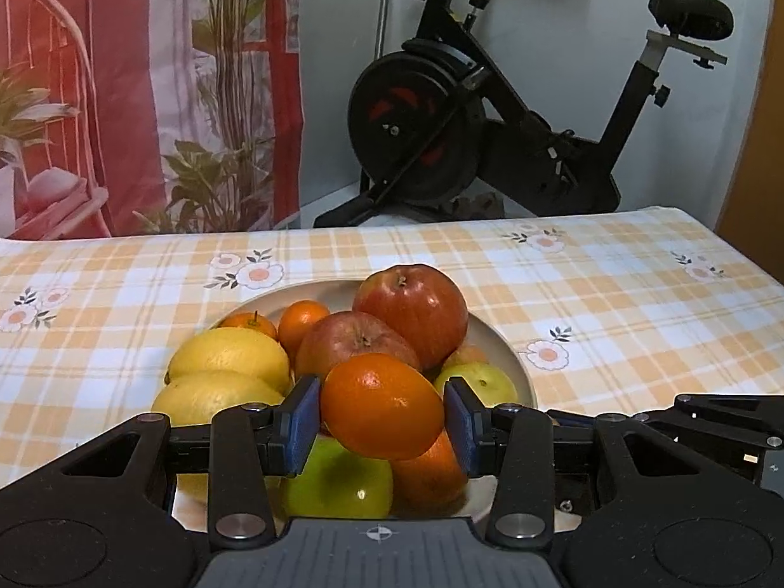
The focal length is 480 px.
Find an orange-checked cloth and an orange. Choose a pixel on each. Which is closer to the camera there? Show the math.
Orange-checked cloth: pixel (35, 347), depth ≈ 28.0 cm
Orange: pixel (384, 413), depth ≈ 13.7 cm
Depths: 13.7 < 28.0
Closer to the camera: orange
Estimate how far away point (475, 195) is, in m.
1.486
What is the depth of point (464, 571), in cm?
5.2
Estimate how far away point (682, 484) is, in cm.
6.2
